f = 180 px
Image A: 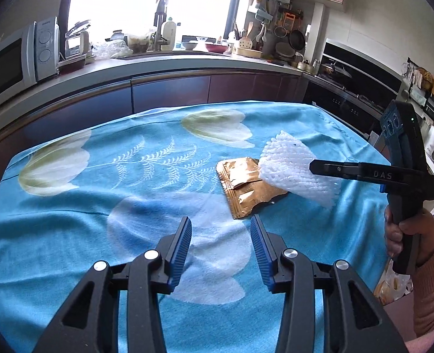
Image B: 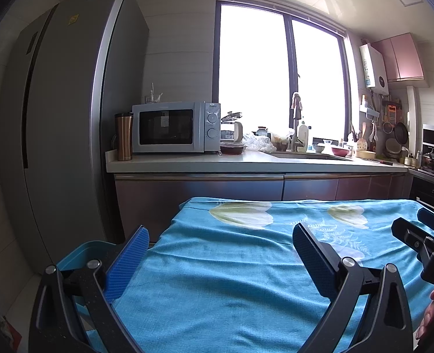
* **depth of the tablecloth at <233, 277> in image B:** 21.8 centimetres
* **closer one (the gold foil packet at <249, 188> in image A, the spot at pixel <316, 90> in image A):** the gold foil packet at <249, 188> in image A
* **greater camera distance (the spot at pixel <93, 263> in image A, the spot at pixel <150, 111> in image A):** the spot at pixel <150, 111> in image A
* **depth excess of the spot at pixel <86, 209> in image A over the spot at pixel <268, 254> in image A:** 7.4 centimetres
